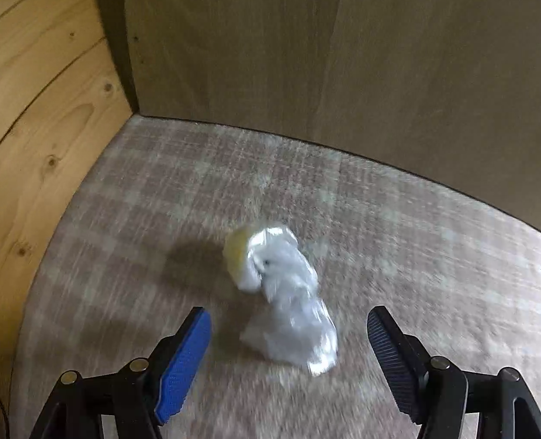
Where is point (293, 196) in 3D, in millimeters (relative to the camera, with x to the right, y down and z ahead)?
(15, -16, 178)

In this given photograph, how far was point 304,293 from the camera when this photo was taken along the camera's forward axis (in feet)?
0.387

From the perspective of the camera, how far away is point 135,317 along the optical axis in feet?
0.459

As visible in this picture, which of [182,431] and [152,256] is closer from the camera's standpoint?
[182,431]

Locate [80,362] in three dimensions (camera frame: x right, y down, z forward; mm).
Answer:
(-128, 89, 123)

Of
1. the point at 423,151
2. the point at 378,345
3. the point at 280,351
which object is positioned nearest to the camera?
the point at 378,345

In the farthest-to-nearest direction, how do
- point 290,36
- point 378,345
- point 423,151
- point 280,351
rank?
point 423,151
point 290,36
point 280,351
point 378,345

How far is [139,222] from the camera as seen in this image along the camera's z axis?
170 mm

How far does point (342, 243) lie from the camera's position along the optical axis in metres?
0.162

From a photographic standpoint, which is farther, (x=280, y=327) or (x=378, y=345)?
(x=280, y=327)

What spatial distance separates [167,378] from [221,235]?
106 millimetres

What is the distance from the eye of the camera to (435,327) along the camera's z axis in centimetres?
13.4

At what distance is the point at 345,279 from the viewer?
151 millimetres

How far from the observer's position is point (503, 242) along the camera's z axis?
6.34 inches

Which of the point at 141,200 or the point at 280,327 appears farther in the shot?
the point at 141,200

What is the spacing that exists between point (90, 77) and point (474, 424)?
0.384m

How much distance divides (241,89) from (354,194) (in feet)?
0.365

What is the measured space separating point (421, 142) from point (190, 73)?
6.96 inches

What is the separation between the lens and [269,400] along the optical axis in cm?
11.9

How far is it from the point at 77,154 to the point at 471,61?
292 millimetres

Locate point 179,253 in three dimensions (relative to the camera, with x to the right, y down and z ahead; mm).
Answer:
(-57, 21, 159)

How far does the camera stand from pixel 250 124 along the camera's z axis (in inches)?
7.81

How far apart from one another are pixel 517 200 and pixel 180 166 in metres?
0.278
